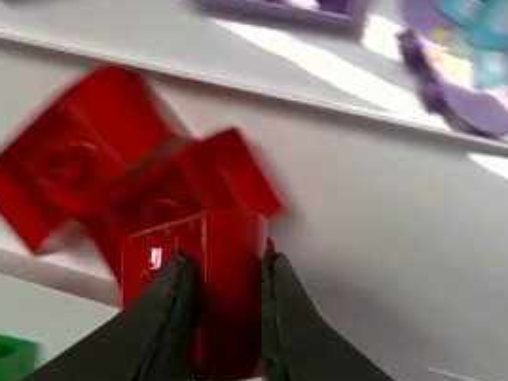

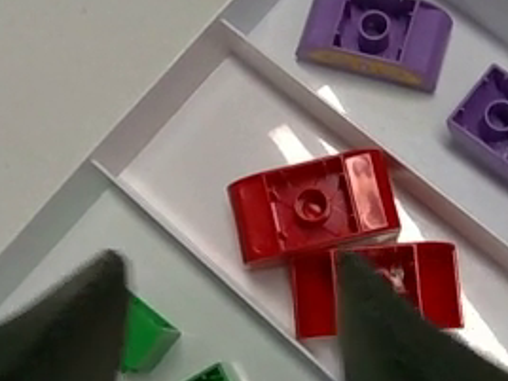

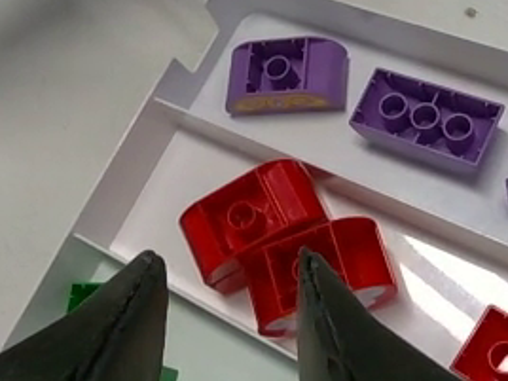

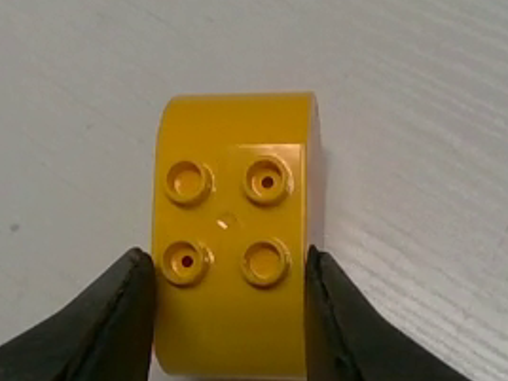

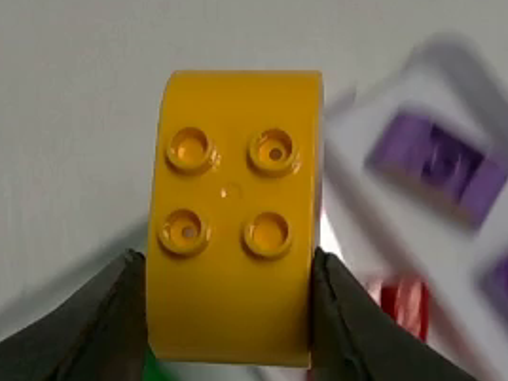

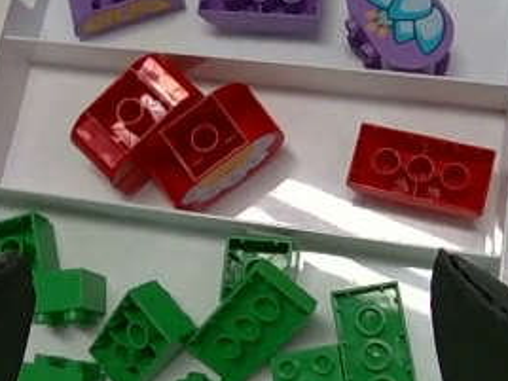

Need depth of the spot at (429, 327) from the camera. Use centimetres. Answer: around 34.7 cm
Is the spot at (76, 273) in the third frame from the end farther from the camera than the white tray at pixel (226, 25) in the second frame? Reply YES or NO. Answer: NO
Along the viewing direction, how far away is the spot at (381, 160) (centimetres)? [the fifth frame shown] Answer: around 34.6 cm
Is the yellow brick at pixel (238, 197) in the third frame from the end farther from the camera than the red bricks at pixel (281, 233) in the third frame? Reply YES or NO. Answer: NO
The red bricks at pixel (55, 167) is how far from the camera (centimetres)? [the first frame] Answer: around 23.6 cm
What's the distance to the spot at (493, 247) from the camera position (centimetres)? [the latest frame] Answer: around 34.7 cm
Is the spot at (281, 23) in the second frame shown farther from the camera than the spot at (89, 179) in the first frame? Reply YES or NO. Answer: YES
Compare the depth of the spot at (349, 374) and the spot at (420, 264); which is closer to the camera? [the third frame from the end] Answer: the spot at (349, 374)
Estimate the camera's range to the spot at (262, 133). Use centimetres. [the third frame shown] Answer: around 38.9 cm
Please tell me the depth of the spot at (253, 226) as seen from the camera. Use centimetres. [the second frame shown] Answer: around 28.1 cm
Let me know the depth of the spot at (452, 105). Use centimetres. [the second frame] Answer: around 32.2 cm
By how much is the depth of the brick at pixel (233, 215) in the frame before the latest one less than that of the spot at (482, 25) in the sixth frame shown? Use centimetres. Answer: 23.6 cm
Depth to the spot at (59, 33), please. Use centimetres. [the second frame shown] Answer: around 36.1 cm
